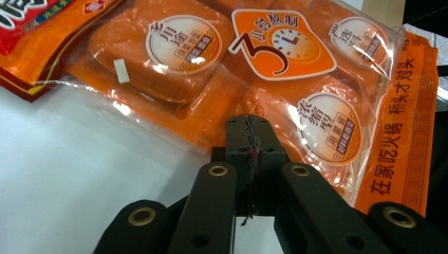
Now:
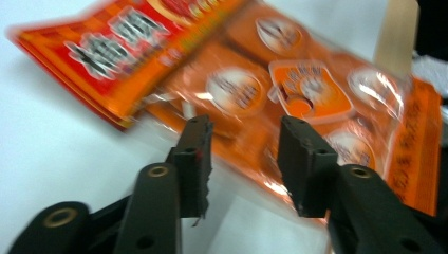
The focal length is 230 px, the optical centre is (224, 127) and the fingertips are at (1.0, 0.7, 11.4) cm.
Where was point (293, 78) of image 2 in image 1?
[262, 29]
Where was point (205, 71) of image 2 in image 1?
[145, 18]
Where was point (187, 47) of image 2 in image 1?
out of view
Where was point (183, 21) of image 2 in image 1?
out of view
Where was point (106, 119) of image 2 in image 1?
[8, 86]
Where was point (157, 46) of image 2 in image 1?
out of view
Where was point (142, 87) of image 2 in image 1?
[59, 41]
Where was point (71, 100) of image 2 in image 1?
out of view
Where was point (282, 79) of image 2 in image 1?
[248, 29]
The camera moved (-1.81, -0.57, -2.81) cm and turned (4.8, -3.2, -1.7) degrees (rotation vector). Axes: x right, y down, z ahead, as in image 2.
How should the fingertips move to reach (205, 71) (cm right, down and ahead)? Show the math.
Match in image 1: (145, 18)
Lens distortion: small
Without the rotation = (145, 18) rotated by (-4.8, 3.2, 1.7) degrees = (164, 40)
Disparity in x = 164 − 205 = -41 px
Pixels from centre = 164 − 224 = -60 px
Depth = (focal length × move right − pixels from centre × move ahead) / disparity = (230 × (-1.81) − (-60) × (-2.81)) / (-41) = (-416.3 − 168.6) / (-41) = -584.9 / (-41) = 14.3 cm
Right of the camera = (x − centre x) × depth / focal length = (205 − 224) × 14.3 / 230 = -1.2 cm
Down from the camera = (y − centre y) × depth / focal length = (71 − 127) × 14.3 / 230 = -3.5 cm
Offset = (right, down, depth) − fingertips = (-1.2, -3.5, 14.3) − (1.0, 0.7, 11.4) = (-2.2, -4.2, 2.9) cm
Would the fingertips close on that exact spot? no
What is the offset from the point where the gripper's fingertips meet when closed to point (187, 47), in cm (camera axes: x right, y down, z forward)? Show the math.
Match in image 1: out of view, so can't triangulate
Depth ≈ 16.0 cm
Right of the camera = (x − centre x) × depth / focal length = (187 − 224) × 16.0 / 230 = -2.6 cm
Down from the camera = (y − centre y) × depth / focal length = (47 − 127) × 16.0 / 230 = -5.6 cm
Offset = (right, down, depth) − fingertips = (-2.6, -5.6, 16.0) − (1.0, 0.7, 11.4) = (-3.6, -6.3, 4.6) cm
Would the fingertips close on that exact spot? no
